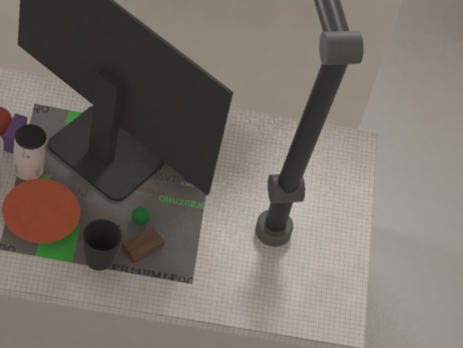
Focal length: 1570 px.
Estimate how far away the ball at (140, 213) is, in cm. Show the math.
Physical span ≈ 3.8 cm
Edges: (140, 206), (140, 225)
Span in the image = 225 - 206 = 19 px
Depth = focal length * physical span / span in the image = 1570 * 3.8 / 19 = 314.0 cm
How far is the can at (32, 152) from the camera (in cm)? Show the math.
Physical span ≈ 6.3 cm
Edges: (14, 151), (44, 153)
Span in the image = sqrt((44 - 14)^2 + (153 - 151)^2) = 30 px
Depth = focal length * physical span / span in the image = 1570 * 6.3 / 30 = 329.7 cm
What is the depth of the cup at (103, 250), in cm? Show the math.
Physical span ≈ 10.7 cm
Edges: (100, 219), (106, 269)
Span in the image = sqrt((106 - 100)^2 + (269 - 219)^2) = 50 px
Depth = focal length * physical span / span in the image = 1570 * 10.7 / 50 = 336.0 cm
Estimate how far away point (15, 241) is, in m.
3.264
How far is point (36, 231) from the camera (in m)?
3.279
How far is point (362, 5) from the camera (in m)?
3.637
